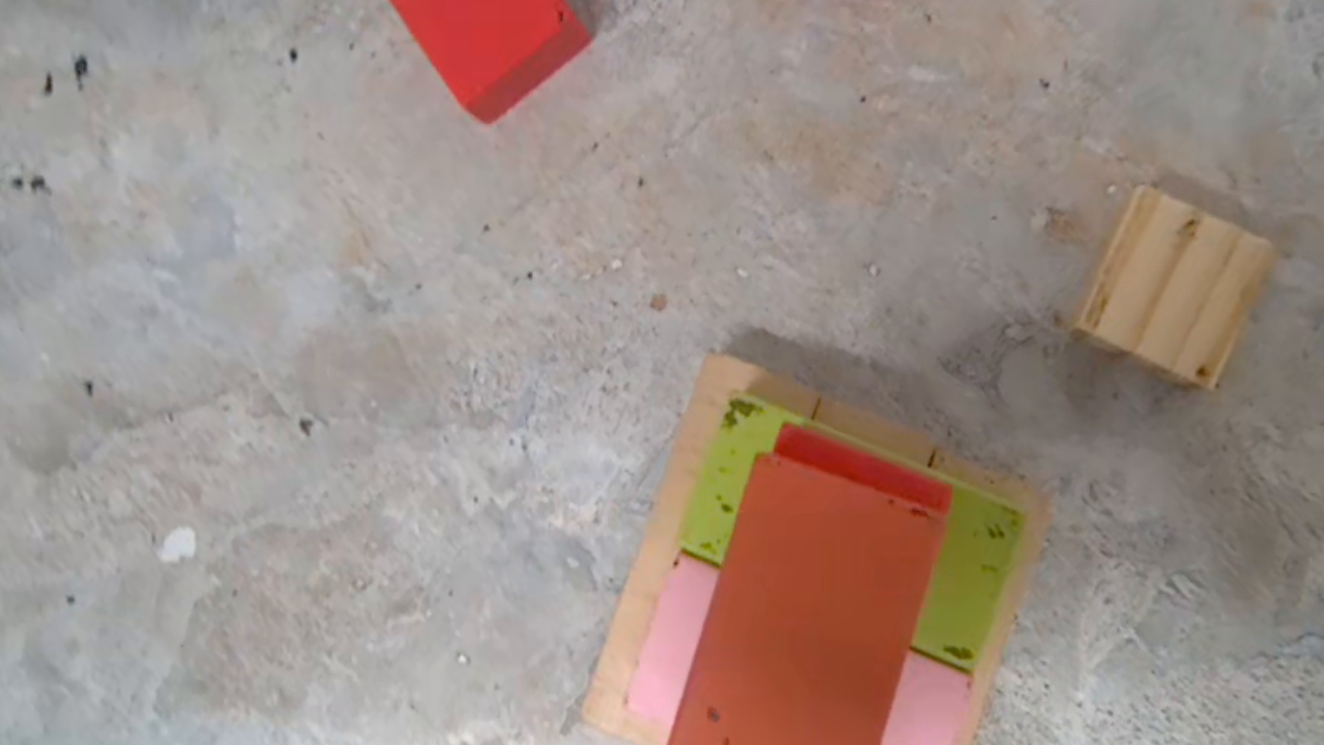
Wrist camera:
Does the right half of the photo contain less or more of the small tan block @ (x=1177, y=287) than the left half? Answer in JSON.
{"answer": "more"}

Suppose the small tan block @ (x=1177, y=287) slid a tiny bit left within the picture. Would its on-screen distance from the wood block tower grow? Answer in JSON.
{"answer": "no"}

